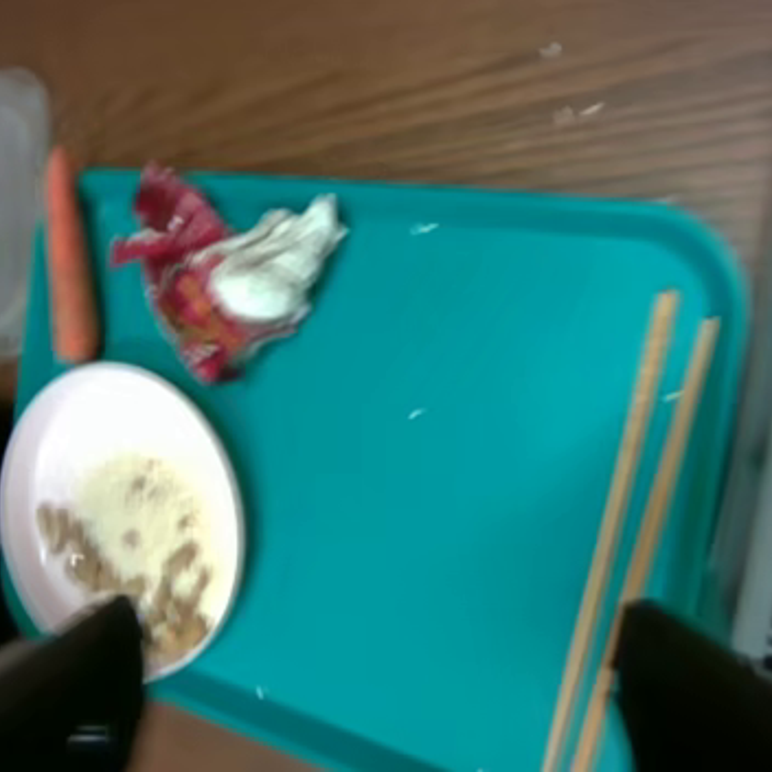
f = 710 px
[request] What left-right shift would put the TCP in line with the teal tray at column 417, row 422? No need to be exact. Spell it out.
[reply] right by eighteen millimetres
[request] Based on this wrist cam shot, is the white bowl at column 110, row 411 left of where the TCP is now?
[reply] yes
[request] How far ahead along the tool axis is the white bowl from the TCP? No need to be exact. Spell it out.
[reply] three hundred eight millimetres
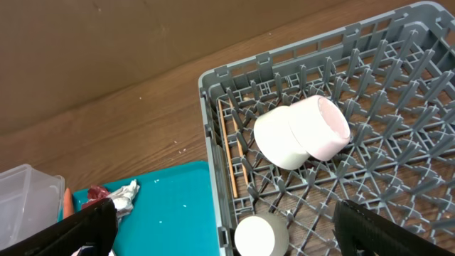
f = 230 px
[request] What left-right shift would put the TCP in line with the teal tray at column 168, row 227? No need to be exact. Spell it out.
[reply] left by one hundred twenty-two millimetres
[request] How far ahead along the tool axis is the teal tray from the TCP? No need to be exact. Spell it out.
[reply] two hundred seventy-seven millimetres
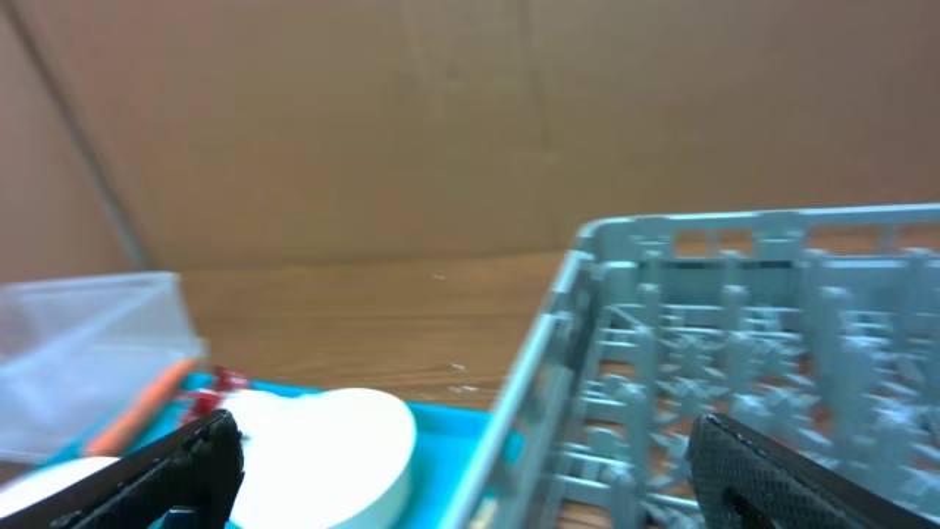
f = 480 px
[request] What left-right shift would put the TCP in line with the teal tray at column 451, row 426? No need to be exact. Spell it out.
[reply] left by twelve millimetres
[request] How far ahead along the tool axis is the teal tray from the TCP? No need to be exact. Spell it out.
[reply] two hundred seven millimetres
